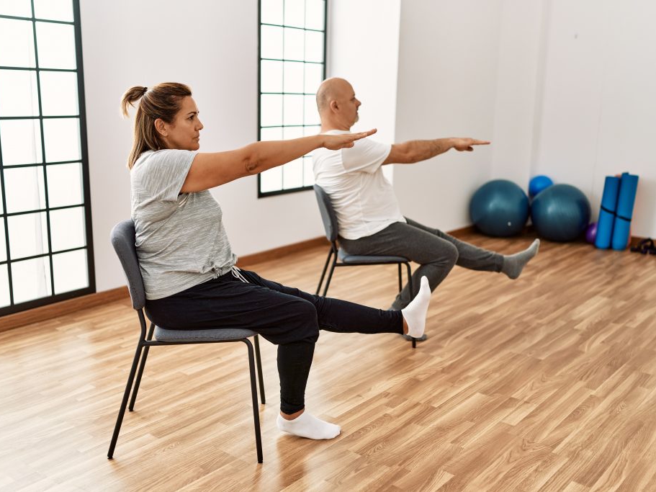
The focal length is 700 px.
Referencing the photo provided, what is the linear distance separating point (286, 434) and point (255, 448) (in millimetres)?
143

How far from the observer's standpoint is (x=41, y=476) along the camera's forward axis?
7.01ft

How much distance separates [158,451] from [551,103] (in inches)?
189

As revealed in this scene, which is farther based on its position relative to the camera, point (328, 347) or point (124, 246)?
point (328, 347)

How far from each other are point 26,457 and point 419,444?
1.29 m

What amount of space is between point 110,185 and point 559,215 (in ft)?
11.4

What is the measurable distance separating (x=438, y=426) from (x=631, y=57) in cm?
416

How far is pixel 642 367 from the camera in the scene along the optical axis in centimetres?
310

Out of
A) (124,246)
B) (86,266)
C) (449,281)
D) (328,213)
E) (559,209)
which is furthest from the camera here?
(559,209)

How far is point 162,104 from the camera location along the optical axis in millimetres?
2141

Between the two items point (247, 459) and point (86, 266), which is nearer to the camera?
point (247, 459)

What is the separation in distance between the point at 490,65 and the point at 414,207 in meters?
1.50

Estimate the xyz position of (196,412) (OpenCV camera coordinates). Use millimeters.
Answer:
(-486, 617, 2581)

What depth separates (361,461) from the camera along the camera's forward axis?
2256mm

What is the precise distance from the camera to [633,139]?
18.3 feet

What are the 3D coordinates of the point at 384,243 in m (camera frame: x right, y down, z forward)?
(0.26, -0.01, 3.25)

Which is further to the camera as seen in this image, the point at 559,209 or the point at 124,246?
the point at 559,209

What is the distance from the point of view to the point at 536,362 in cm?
315

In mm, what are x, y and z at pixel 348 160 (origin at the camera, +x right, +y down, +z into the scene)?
(91, -385, 3131)

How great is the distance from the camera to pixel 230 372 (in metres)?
2.96

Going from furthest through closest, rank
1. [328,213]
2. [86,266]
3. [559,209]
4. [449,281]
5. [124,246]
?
1. [559,209]
2. [449,281]
3. [86,266]
4. [328,213]
5. [124,246]

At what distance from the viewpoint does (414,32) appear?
5.04 m

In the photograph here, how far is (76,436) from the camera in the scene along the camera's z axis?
2384 millimetres
